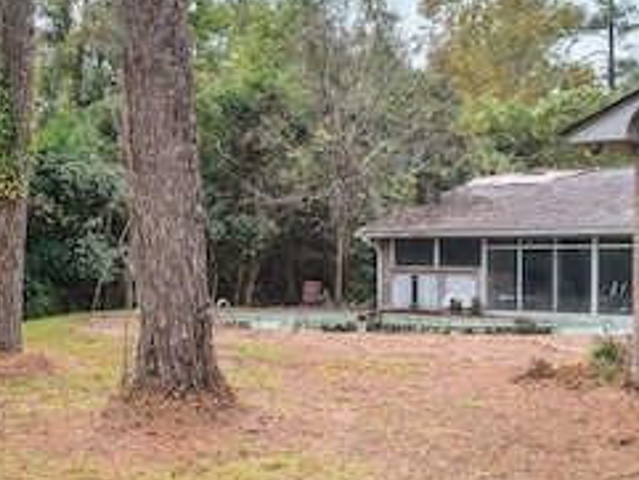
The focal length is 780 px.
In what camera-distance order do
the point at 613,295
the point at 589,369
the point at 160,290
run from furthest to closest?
1. the point at 613,295
2. the point at 589,369
3. the point at 160,290

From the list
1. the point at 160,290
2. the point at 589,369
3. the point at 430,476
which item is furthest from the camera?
the point at 589,369

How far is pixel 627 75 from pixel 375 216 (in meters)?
14.9

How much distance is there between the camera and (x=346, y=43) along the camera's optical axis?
21627 mm

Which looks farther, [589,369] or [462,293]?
[462,293]

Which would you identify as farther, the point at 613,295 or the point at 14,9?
the point at 613,295

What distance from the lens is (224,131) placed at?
74.9ft

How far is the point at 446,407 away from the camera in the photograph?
7.14 m

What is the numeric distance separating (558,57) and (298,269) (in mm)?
15307

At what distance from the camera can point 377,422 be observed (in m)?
6.47

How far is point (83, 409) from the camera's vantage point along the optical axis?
6805 mm

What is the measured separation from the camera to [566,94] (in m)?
28.9

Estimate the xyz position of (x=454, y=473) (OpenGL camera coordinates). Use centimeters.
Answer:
(86, -150, -491)

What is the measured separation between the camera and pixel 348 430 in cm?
614

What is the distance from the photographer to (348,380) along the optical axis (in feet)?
28.8

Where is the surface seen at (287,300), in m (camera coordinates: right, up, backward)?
(-1.00, -1.99, -24.74)

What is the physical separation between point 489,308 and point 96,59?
45.6 feet

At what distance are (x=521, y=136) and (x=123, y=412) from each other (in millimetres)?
25505

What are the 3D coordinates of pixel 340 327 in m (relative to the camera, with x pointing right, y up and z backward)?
(0.45, -1.88, -16.42)

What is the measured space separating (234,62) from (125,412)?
21082 millimetres

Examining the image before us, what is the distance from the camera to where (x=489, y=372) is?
30.8 ft

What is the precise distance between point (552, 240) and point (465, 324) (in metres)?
3.14

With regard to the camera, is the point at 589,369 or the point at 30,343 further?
the point at 30,343
